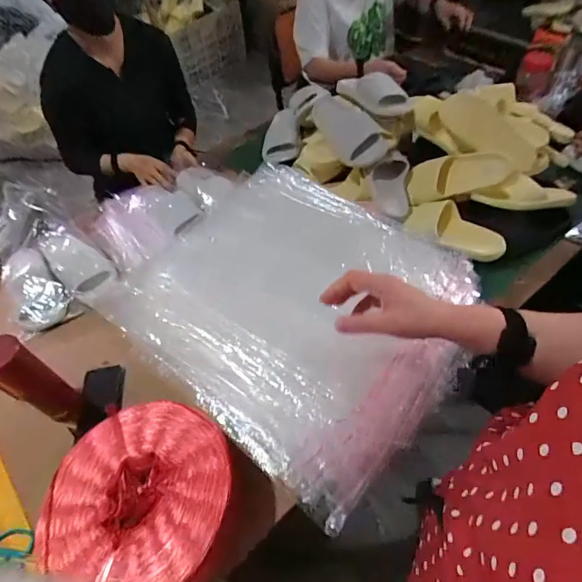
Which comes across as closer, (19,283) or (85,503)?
(85,503)

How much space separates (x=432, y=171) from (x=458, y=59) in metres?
1.120

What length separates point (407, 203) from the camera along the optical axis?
118.4 cm

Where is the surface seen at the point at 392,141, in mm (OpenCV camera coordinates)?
(284, -418, 1160)

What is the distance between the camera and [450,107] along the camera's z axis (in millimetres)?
1099

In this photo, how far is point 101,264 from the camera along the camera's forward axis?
103.7 cm

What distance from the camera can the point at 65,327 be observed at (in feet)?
3.218

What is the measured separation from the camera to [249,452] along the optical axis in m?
0.506

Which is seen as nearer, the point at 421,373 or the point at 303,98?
the point at 421,373

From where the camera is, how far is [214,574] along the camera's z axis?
654mm

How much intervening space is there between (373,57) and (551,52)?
784 mm

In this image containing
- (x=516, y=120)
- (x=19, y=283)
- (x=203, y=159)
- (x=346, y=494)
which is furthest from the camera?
(x=203, y=159)

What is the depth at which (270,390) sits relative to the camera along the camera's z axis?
1.675 ft

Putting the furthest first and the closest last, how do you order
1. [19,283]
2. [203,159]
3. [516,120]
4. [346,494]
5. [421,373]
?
1. [203,159]
2. [516,120]
3. [19,283]
4. [421,373]
5. [346,494]

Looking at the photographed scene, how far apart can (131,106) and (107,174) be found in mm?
243

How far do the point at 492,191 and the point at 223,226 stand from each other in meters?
0.698

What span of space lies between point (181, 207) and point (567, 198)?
3.234ft

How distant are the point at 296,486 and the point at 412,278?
0.325m

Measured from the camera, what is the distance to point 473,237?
38.37 inches

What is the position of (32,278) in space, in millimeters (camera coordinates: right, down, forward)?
(-601, -29, 962)

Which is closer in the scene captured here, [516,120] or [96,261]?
[96,261]

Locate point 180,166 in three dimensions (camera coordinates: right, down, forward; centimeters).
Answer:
(-36.5, -41.2, 137.0)

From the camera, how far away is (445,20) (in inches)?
76.48
